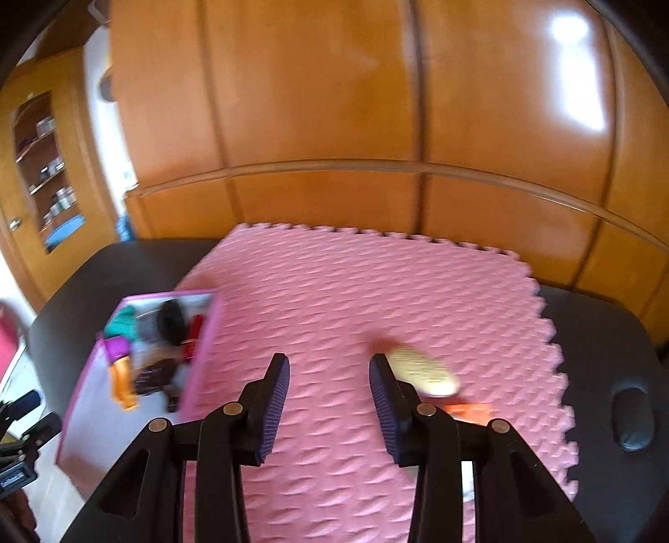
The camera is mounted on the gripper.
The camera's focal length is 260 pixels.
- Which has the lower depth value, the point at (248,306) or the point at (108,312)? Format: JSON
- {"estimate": "point at (248,306)"}
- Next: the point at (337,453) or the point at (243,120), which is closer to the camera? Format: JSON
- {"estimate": "point at (337,453)"}
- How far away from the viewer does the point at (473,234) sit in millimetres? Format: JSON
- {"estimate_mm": 406}
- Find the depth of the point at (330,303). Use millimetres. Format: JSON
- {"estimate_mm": 333}
